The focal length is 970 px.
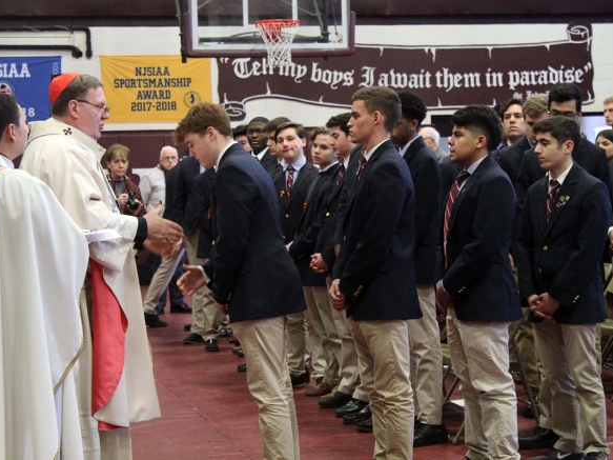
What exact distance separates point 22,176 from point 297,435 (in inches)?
78.0

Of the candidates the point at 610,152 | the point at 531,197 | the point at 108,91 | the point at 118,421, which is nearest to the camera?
the point at 118,421

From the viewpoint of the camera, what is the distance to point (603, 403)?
508 cm

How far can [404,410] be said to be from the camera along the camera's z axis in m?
4.75

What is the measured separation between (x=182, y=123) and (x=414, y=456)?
2286 mm

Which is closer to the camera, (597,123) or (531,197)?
(531,197)

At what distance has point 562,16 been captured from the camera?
49.2 ft

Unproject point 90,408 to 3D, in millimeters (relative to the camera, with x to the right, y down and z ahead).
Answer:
(-971, 806, 4345)

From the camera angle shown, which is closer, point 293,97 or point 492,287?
point 492,287

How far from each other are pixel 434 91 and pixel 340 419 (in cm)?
923

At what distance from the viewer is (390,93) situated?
16.2 ft

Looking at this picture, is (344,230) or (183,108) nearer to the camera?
(344,230)

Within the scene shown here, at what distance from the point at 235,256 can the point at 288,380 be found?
739 mm

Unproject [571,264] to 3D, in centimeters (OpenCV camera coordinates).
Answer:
(138, 18, 504)

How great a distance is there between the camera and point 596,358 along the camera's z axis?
209 inches

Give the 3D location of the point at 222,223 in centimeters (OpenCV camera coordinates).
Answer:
(-40, -3, 460)

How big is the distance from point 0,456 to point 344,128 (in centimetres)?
373

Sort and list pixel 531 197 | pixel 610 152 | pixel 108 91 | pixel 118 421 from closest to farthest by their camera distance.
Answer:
pixel 118 421 → pixel 531 197 → pixel 610 152 → pixel 108 91

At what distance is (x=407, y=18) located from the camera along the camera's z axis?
14.6 meters

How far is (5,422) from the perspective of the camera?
152 inches

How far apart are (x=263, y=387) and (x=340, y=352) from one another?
2.54 m

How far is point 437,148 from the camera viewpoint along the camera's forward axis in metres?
8.31

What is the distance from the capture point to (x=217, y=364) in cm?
839
